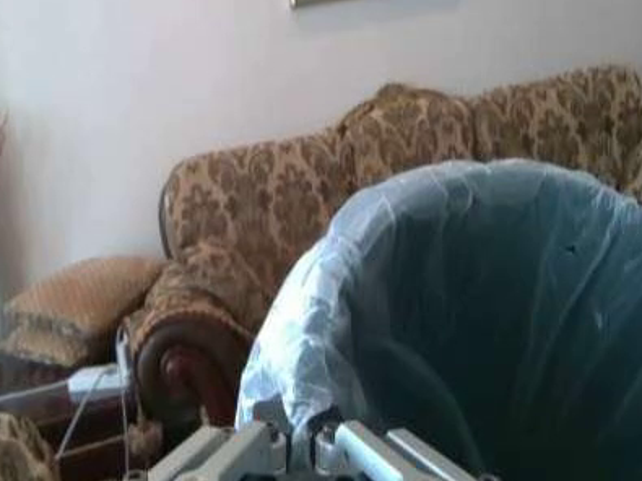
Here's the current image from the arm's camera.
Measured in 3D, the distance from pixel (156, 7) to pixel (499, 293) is 2.23 m.
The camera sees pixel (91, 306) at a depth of 1.72 m.
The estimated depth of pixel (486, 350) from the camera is 0.27 m.
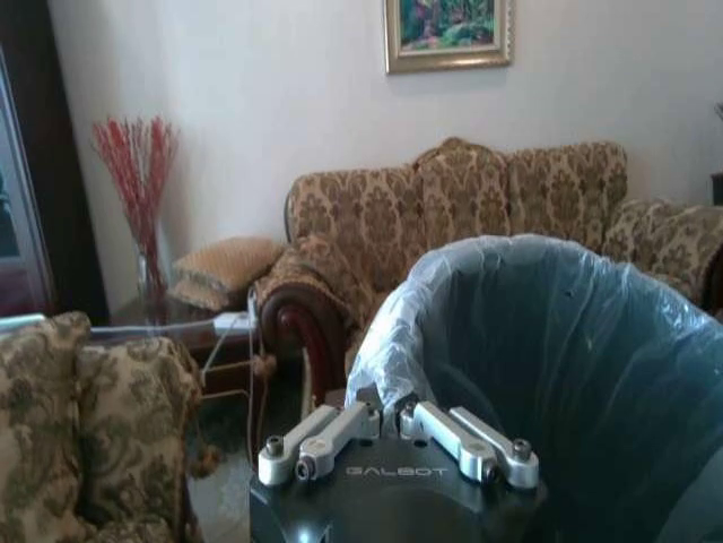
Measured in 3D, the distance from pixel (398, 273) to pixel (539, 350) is 1.78 m.
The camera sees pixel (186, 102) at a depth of 2.15 m.
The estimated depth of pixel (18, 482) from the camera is 0.73 m.
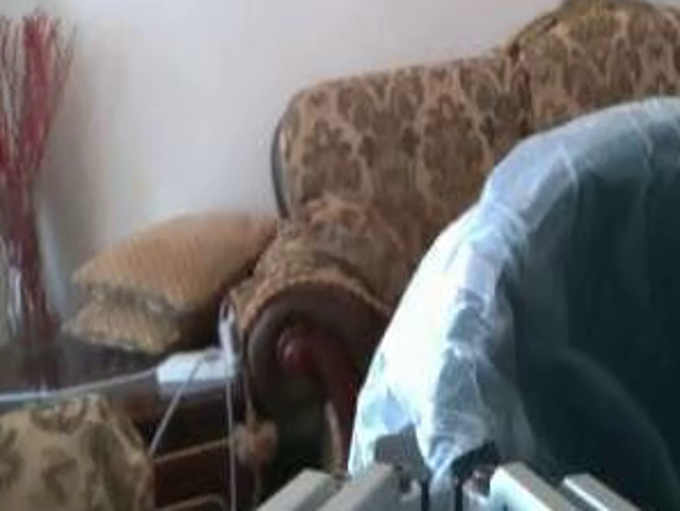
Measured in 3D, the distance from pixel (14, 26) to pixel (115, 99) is 0.35 m.
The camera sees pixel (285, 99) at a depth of 2.48 m.
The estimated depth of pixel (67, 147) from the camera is 2.48 m.
